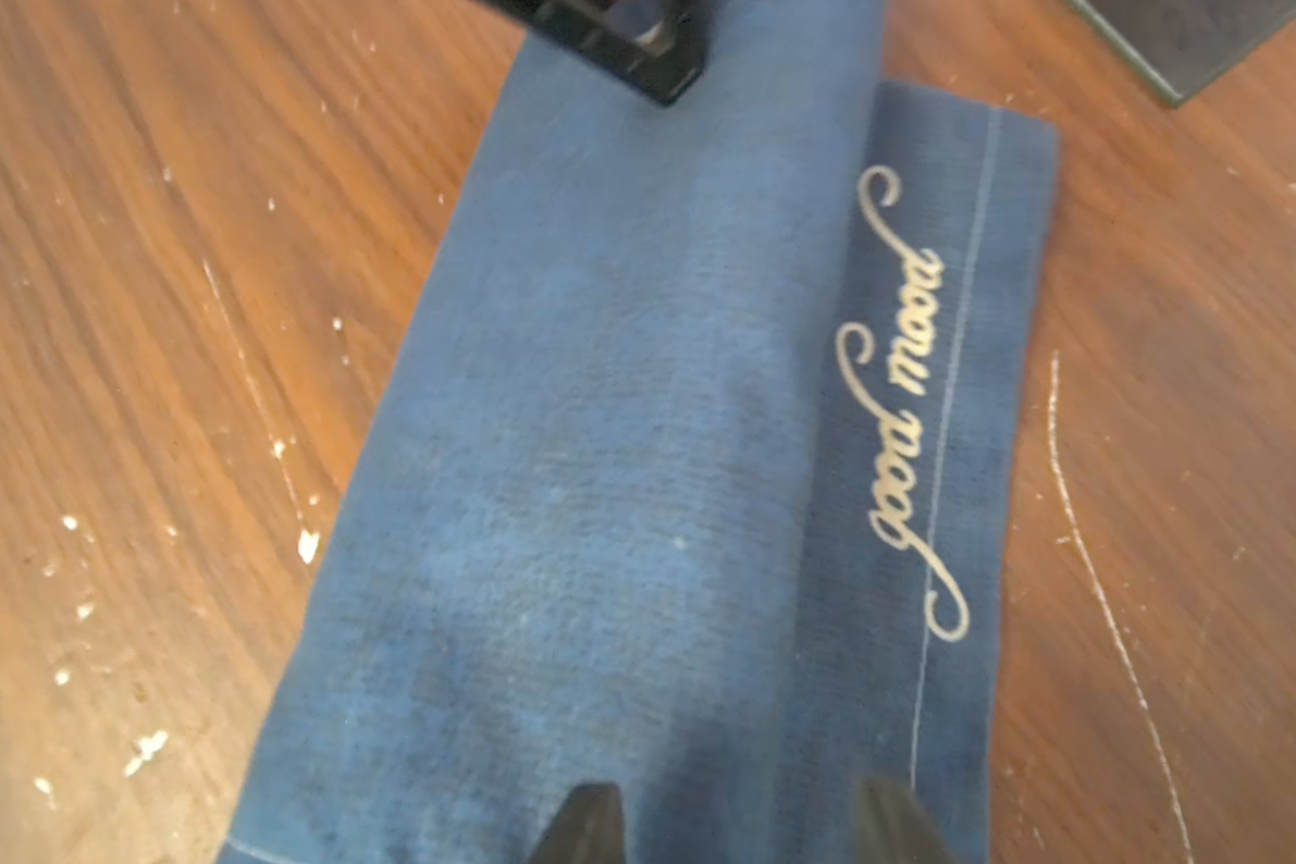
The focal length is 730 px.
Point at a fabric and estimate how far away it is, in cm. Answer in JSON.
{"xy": [663, 570], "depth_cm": 13.1}
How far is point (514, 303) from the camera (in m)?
0.174
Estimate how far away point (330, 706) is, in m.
0.141
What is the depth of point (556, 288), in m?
0.172
